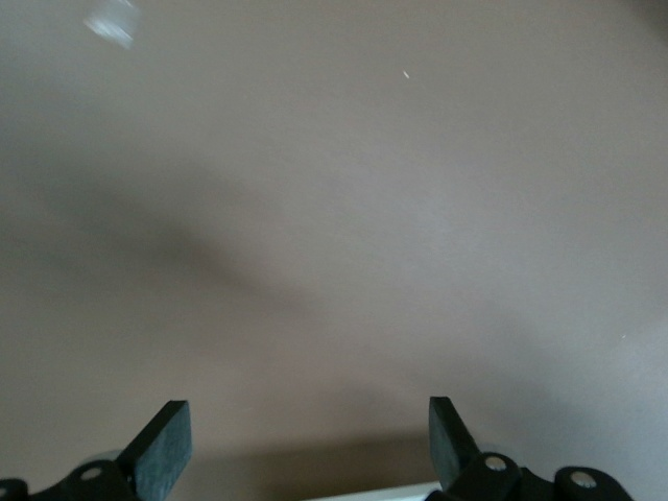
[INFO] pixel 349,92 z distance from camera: 31.4 centimetres
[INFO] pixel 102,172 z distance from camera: 29.8 centimetres
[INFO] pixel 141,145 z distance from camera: 29.8 centimetres
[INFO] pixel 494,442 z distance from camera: 38.8 centimetres
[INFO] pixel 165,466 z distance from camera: 12.9 centimetres
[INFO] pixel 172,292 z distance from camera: 31.9 centimetres
